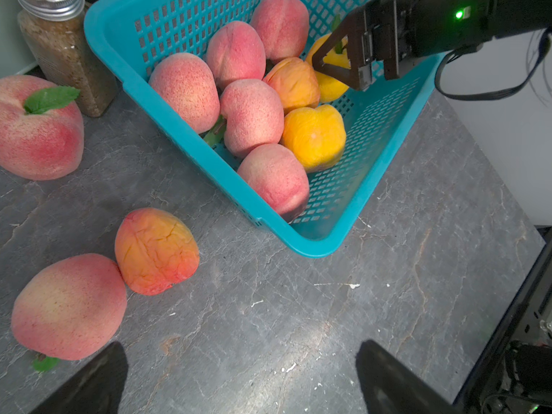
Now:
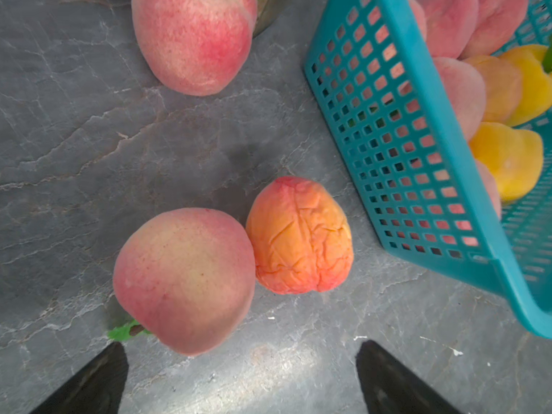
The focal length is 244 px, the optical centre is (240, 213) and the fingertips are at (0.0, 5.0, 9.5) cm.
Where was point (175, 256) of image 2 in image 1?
[35, 298]
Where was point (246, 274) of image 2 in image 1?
[97, 291]
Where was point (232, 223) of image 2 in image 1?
[91, 260]
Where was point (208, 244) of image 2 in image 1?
[60, 282]
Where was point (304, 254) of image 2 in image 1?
[144, 262]
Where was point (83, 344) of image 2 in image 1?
[20, 382]
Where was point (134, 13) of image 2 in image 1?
out of view
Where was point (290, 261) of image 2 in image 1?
[137, 270]
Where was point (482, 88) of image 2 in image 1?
[268, 92]
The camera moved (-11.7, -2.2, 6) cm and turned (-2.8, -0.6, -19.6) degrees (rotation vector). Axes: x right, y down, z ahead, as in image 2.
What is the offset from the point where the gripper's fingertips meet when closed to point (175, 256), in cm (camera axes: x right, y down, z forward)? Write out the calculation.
Match in image 1: (35, 298)
Lens distortion: small
Corrected for the turn = (35, 298) rotated by (2.8, 0.6, 19.6) degrees = (27, 213)
Parallax in x = 27 - 175 = -148 px
Pixels from centre = 27 - 240 = -213 px
Depth = (focal length · move right - pixels from centre · move ahead) / parallax = (244 · (-11.7) - (-213) · 6) / (-148) = (-2854.8 - (-1278)) / (-148) = -1576.8 / (-148) = 10.7 cm
Right of the camera ≈ -2.8 cm
Down from the camera ≈ 1.7 cm
From the fingertips = (right, down, depth) - fingertips = (-2.8, 1.7, 10.7) - (0.0, 5.0, 9.5) = (-2.8, -3.3, 1.2) cm
Between the fingers? no
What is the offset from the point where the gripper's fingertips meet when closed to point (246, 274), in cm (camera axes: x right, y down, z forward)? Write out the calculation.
Match in image 1: (97, 291)
Lens distortion: small
Corrected for the turn = (97, 291) rotated by (2.8, 0.6, 19.6) degrees = (86, 227)
Parallax in x = 86 - 246 = -160 px
Pixels from centre = 86 - 240 = -154 px
Depth = (focal length · move right - pixels from centre · move ahead) / parallax = (244 · (-11.7) - (-154) · 6) / (-160) = (-2854.8 - (-924)) / (-160) = -1930.8 / (-160) = 12.1 cm
Right of the camera ≈ 0.3 cm
Down from the camera ≈ 2.8 cm
From the fingertips = (right, down, depth) - fingertips = (0.3, 2.8, 12.1) - (0.0, 5.0, 9.5) = (0.3, -2.2, 2.6) cm
Between the fingers? no
